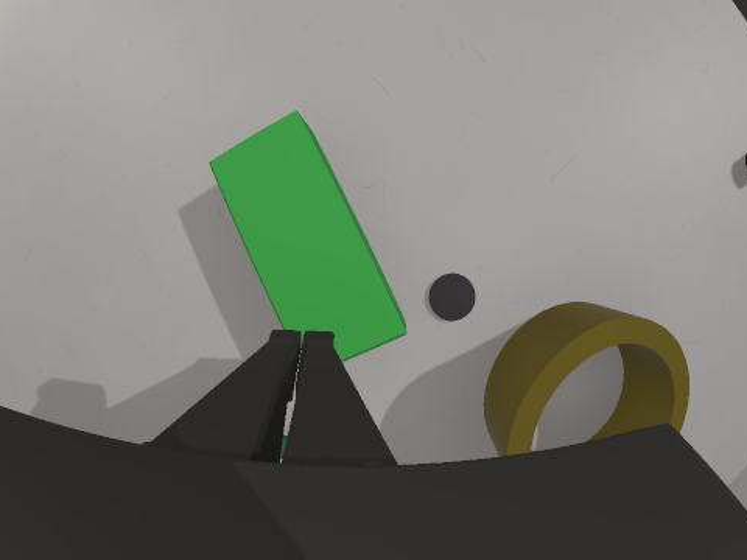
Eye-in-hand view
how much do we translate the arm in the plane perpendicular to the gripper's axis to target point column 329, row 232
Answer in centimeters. Right 1 cm, up 3 cm.
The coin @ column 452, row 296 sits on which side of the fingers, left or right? Right.
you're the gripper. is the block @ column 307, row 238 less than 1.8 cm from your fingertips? No.
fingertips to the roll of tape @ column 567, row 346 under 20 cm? Yes.
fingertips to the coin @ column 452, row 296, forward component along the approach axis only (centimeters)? Approximately 4 cm.
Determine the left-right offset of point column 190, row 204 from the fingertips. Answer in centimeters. Left 7 cm.
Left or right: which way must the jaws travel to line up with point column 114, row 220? Left.
